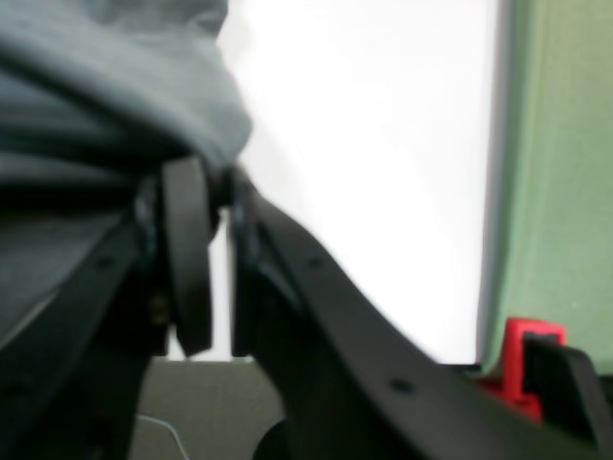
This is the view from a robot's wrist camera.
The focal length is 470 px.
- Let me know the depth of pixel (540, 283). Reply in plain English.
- Pixel (540, 283) appears at a camera distance of 277 mm.
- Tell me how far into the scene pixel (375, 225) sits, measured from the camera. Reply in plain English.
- By my estimate, pixel (375, 225) is 243 mm from the camera.
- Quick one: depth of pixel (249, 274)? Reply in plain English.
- Relative to the camera, pixel (249, 274) sits at a depth of 91 mm.
